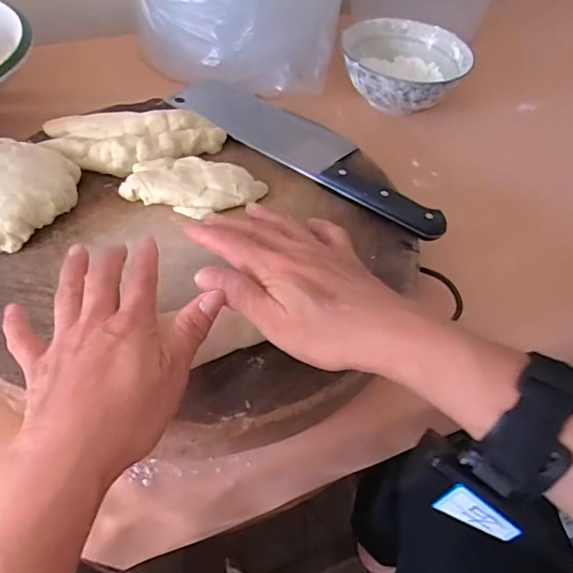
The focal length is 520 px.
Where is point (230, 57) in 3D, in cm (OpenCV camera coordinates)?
(-6.0, -24.6, 56.2)

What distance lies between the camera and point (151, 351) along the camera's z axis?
0.264 m

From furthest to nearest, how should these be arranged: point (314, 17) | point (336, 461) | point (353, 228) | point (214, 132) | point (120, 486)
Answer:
1. point (314, 17)
2. point (214, 132)
3. point (353, 228)
4. point (336, 461)
5. point (120, 486)

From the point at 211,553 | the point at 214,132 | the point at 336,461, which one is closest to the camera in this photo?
the point at 336,461

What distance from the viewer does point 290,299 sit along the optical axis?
283 millimetres

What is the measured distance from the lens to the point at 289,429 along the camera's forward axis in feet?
1.096

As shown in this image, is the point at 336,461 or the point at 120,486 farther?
the point at 336,461

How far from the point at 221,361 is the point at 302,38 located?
1.371 ft

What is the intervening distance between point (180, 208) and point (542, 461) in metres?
0.309

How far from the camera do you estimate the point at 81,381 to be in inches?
9.86

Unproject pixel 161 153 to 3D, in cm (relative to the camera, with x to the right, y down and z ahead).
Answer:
(-10.6, -11.3, 44.4)

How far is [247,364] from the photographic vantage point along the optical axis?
340mm

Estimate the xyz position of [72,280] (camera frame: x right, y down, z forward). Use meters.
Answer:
(-0.127, -0.004, 0.310)

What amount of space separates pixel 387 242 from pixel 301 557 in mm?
740

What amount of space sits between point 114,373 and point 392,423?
21.3 centimetres

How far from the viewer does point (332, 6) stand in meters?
0.594

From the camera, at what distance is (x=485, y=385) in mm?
251

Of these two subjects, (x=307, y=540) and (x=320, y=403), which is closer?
(x=320, y=403)

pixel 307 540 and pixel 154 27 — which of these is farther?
pixel 307 540

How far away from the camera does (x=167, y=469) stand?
0.330 meters

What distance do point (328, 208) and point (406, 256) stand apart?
7.6 centimetres

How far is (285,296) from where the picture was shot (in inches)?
11.24

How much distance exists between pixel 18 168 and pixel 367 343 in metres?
0.297
